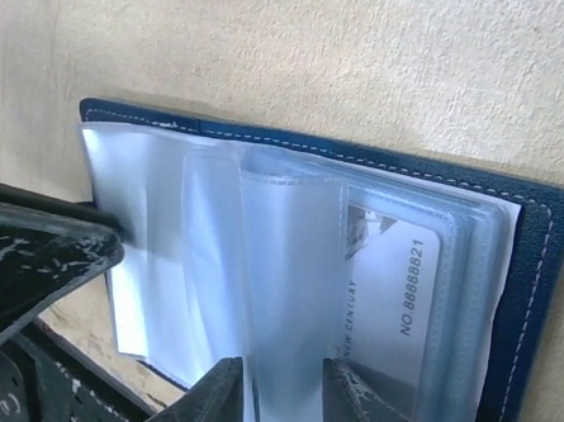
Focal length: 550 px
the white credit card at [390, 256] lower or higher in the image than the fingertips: higher
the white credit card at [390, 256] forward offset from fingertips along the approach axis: 0.9 cm
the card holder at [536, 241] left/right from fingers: right: 5.4 cm
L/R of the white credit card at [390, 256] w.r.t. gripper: right
